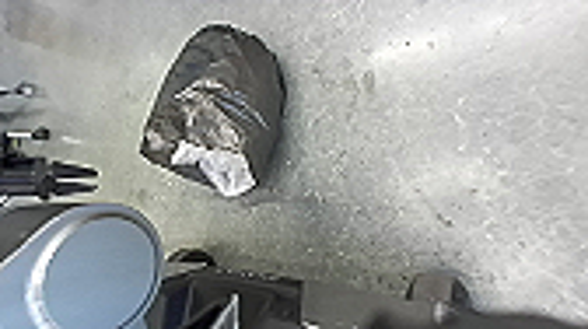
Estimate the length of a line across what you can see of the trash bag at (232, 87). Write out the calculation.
Real size ~ 35.4 cm
Opposite edges: (191, 175), (255, 39)
Size in pixels = sqrt((255 - 191)**2 + (175 - 39)**2) = 150 px
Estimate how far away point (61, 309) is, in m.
0.266
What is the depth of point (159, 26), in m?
1.053
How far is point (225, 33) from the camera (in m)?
0.644
